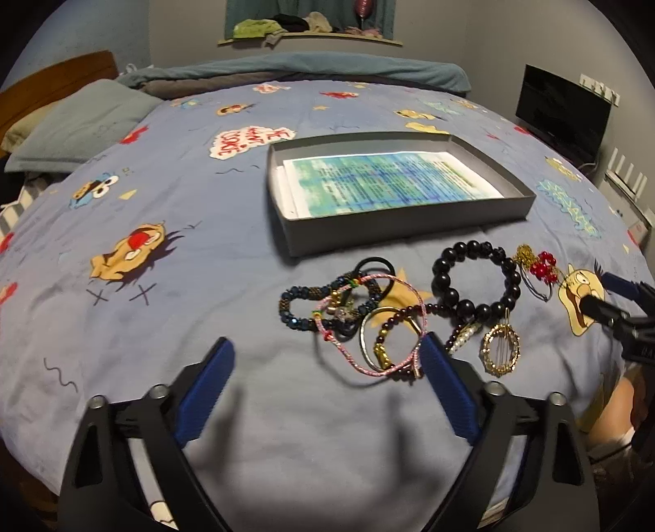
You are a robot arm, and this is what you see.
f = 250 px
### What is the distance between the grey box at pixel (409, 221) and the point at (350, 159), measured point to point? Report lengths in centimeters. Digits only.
17.4

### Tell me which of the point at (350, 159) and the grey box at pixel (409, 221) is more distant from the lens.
point at (350, 159)

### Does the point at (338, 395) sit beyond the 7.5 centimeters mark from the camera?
Yep

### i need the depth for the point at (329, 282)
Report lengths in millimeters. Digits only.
184

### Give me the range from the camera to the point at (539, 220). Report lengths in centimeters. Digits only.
24.5

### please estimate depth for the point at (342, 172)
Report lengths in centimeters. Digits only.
29.8

